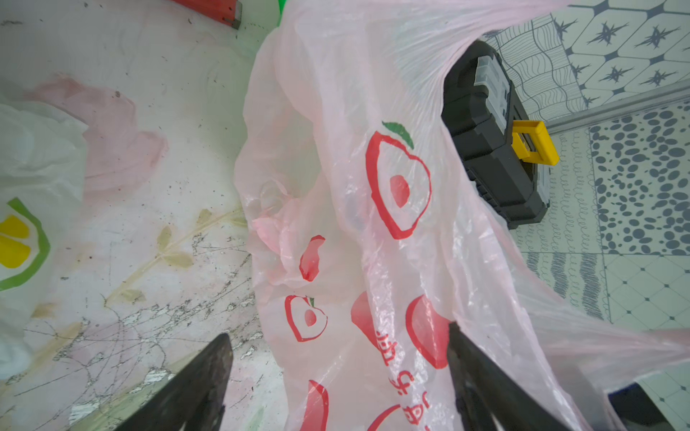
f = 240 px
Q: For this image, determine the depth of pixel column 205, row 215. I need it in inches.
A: about 12 in
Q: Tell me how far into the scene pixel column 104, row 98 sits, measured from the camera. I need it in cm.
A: about 25 cm
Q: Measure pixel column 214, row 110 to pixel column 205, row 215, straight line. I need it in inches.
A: about 5 in
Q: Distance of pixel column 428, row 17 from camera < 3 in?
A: no
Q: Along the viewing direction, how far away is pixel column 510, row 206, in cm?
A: about 57 cm
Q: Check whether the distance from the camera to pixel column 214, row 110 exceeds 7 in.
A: yes
